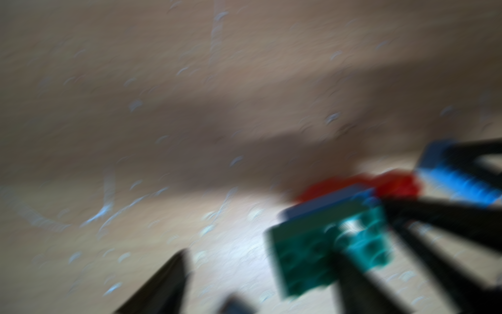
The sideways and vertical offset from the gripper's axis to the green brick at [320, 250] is 3.1 centimetres to the right and 1.3 centimetres up.
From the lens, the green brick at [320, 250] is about 8.4 centimetres away.
